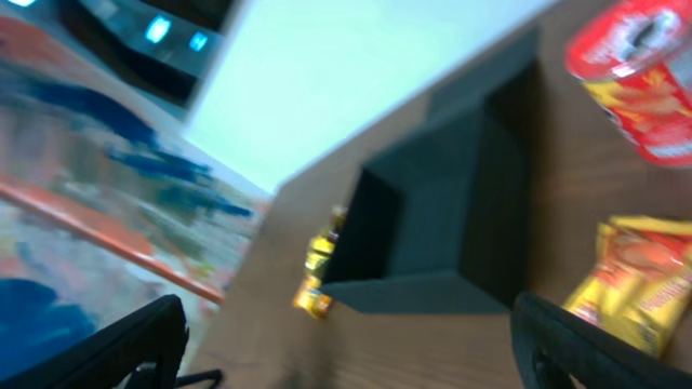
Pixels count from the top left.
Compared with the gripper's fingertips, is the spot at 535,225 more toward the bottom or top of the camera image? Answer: top
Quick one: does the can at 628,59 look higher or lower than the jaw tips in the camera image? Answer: higher
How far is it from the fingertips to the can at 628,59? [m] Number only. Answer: 0.223
